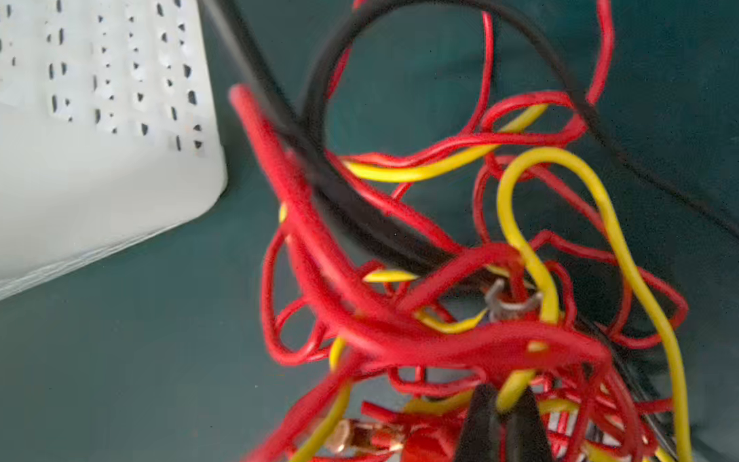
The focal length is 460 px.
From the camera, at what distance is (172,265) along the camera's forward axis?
0.249 metres

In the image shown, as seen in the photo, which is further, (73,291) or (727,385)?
(73,291)

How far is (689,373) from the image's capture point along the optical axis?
5.14 inches

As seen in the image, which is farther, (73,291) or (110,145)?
(73,291)

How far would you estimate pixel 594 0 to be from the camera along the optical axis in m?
0.142

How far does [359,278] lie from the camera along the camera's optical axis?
89 mm

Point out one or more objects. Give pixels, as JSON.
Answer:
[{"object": "yellow cable", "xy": [539, 269]}]

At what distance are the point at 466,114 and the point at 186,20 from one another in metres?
0.128

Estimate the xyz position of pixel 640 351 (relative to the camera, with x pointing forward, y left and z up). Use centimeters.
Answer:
(13.7, -8.7, -3.7)

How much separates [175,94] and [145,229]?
4.8 centimetres

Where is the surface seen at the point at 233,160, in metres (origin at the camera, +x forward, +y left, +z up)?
(0.229, 0.057, 0.032)

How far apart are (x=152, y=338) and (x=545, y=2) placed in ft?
0.736

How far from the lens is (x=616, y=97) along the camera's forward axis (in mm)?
139

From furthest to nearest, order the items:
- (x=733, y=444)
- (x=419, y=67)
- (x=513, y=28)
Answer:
(x=419, y=67)
(x=513, y=28)
(x=733, y=444)

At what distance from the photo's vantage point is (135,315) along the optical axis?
0.855ft

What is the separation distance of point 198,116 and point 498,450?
17.5cm

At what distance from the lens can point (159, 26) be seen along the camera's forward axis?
19.5cm

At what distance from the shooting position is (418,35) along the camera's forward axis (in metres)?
0.180
